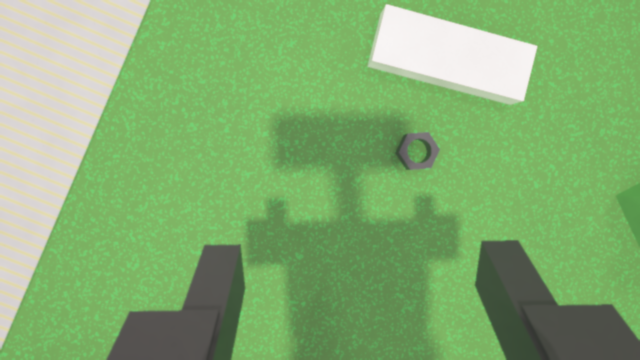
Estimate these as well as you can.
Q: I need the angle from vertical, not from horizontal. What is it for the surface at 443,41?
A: 90 deg
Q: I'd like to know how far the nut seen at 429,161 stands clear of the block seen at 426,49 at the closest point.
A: 2.7 cm
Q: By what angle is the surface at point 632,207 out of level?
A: 90 deg
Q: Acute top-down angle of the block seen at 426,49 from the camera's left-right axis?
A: 14 deg
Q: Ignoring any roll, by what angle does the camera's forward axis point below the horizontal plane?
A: 86 deg
